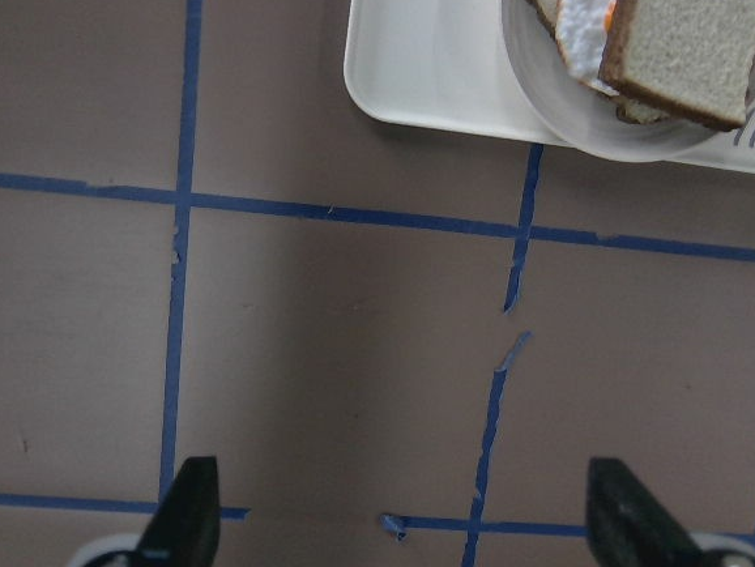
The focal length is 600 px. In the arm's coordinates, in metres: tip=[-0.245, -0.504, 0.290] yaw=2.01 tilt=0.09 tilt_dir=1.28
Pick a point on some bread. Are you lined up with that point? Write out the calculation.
Bread: at (679, 51)
Spot straight below the gripper: (341, 267)
Error right in the image ≈ 0.206 m
Error up in the image ≈ 0.144 m
Image right, in the arm's axes = (cos(yaw), sin(yaw)) = (cos(2.01), sin(2.01)) = (-0.425, 0.905)
Image up, in the arm's axes = (-sin(yaw), cos(yaw)) = (-0.905, -0.425)
Move = error right × image right + error up × image up = 0.206 × (-0.425, 0.905) + 0.144 × (-0.905, -0.425) = (-0.218, 0.125) m
New position = tip + move = (-0.245, -0.504) + (-0.218, 0.125) = (-0.463, -0.379) m
Length of the move = √((-0.218)² + 0.125²) = 0.251 m
Lined up (within 0.02 m)? 0.251 ≥ 0.02, so no
